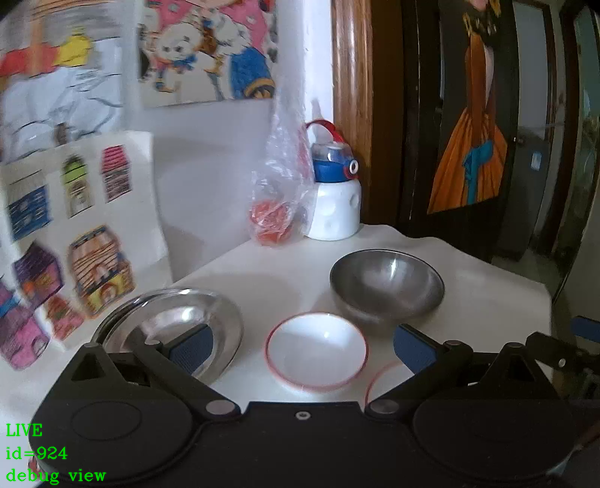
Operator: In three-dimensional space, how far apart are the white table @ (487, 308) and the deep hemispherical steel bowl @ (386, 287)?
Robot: The distance is about 5.9 in.
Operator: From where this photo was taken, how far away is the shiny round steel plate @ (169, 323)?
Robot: About 11.2 in from the camera.
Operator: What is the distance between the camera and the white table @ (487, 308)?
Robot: Depth: 12.1 in.
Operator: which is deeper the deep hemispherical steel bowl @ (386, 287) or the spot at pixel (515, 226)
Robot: Farther: the spot at pixel (515, 226)
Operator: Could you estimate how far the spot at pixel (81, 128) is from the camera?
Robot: Depth: 8.2 in.
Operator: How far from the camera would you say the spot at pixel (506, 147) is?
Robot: I'd estimate 36.3 in.
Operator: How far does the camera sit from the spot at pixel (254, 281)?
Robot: It's about 15.0 in away.
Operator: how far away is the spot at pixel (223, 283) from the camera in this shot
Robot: I'd estimate 14.8 in.
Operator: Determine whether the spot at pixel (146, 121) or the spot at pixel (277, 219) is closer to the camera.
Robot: the spot at pixel (146, 121)
